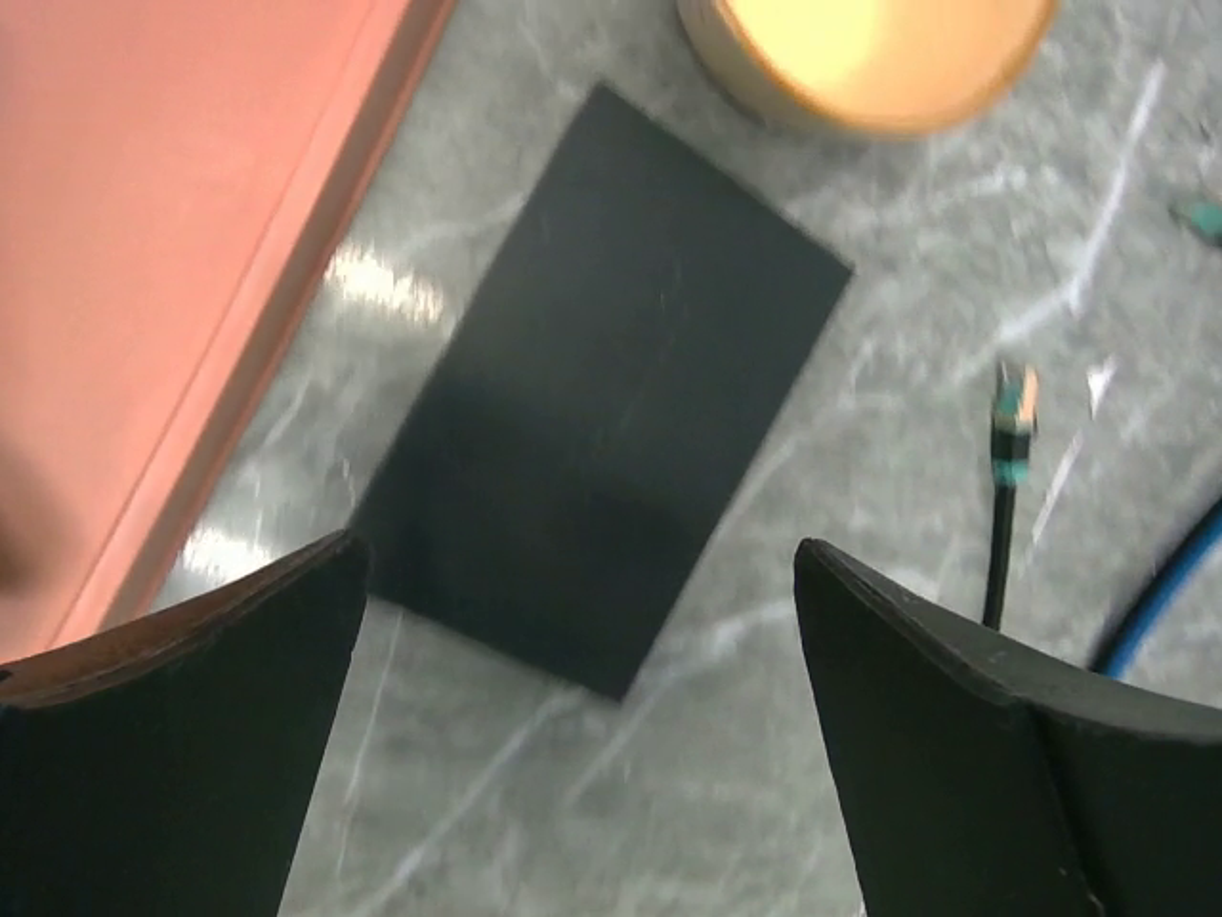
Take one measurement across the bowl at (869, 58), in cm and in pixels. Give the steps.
True size ≈ 8.6 cm
Opposite edges: (707, 69), (1024, 69)
Size in pixels = 1024 - 707 = 317 px
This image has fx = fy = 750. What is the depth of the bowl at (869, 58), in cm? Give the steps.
Distance from the camera = focal length × true size / size in pixels = 750 × 8.6 / 317 = 20.3 cm
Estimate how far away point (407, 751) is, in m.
0.24
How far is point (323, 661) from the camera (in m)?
0.13
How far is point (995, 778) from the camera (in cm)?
7.2
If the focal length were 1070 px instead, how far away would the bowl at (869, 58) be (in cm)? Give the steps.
Distance from the camera = focal length × true size / size in pixels = 1070 × 8.6 / 317 = 29.0 cm
